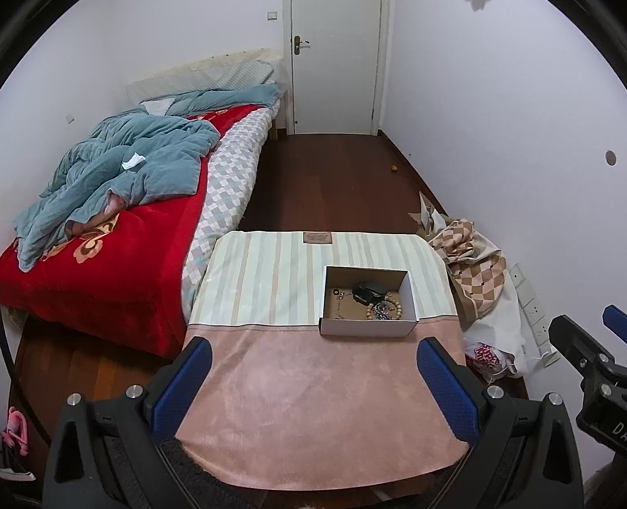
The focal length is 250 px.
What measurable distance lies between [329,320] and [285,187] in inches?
53.99

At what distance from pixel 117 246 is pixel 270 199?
1090 mm

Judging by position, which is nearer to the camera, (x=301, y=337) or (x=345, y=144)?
(x=301, y=337)

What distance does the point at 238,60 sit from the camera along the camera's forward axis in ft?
5.302

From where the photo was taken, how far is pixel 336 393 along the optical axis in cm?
39.5

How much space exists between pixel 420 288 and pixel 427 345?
50.1cm

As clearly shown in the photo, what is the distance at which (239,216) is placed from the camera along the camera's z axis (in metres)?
0.782

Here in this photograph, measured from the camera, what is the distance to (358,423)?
0.354 m

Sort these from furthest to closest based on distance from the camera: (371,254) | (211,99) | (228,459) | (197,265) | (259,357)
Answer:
(211,99) > (371,254) > (197,265) > (259,357) > (228,459)

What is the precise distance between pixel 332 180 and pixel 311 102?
3.422 ft

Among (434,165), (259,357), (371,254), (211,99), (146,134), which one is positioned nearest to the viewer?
(259,357)

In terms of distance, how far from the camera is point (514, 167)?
74.8cm

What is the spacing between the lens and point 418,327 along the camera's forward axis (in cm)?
48.2

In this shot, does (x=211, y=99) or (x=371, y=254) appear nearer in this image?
(x=371, y=254)

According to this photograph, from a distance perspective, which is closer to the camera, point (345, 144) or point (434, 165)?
point (434, 165)

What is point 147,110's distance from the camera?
157.6 cm

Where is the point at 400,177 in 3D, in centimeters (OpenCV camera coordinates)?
(67.7, -60.1, 179.8)

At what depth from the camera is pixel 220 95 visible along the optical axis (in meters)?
1.601

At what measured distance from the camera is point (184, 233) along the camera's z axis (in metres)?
0.593

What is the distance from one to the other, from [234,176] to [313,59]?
1.763 meters

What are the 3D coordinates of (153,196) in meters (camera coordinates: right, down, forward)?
(-0.532, -0.200, 0.698)

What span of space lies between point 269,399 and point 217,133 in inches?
42.15

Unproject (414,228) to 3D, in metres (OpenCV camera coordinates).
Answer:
(0.600, -0.160, 1.401)
